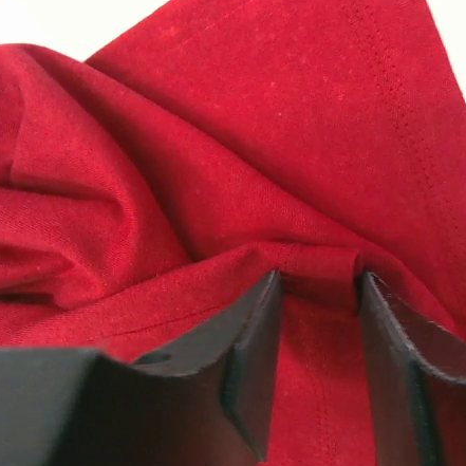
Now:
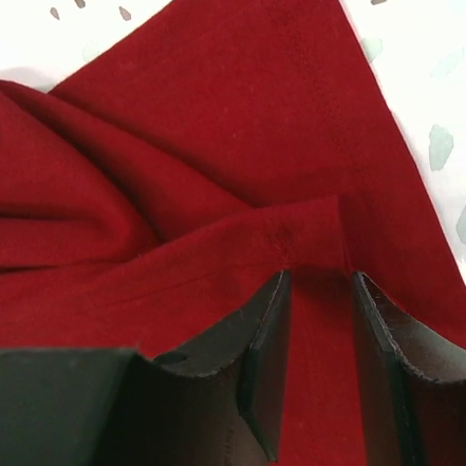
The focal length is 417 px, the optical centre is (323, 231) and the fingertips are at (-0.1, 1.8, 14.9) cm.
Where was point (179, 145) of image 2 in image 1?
[219, 121]
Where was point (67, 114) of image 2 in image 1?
[98, 84]
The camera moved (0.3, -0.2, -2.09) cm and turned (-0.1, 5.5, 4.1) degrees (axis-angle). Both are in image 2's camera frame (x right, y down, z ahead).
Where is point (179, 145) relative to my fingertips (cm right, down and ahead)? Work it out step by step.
Match in image 1: (219, 121)
Lens distortion: small
Without the rotation = (219, 121) rotated by (0.1, -5.5, -4.1) degrees = (167, 126)
Parallax in y = 126 − 145 = -19 px
Pixels from centre = 126 − 231 = -105 px
Depth = (focal length × move down − pixels from centre × move ahead) ÷ parallax = (417 × (-0.2) − (-105) × (-2.09)) ÷ (-19) = (-83.4 − 219.45) ÷ (-19) = -302.85 ÷ (-19) = 15.9 cm
Right of the camera = (x − centre x) × depth ÷ focal length = (179 − 323) × 15.9 ÷ 417 = -5.5 cm
Down from the camera = (y − centre y) × depth ÷ focal length = (145 − 231) × 15.9 ÷ 417 = -3.3 cm
From the fingertips = (right, down, depth) − fingertips = (-5.5, -3.3, 15.9) − (-0.1, 1.8, 14.9) = (-5.4, -5.1, 1.0) cm
Is that point where the fingertips would close? no
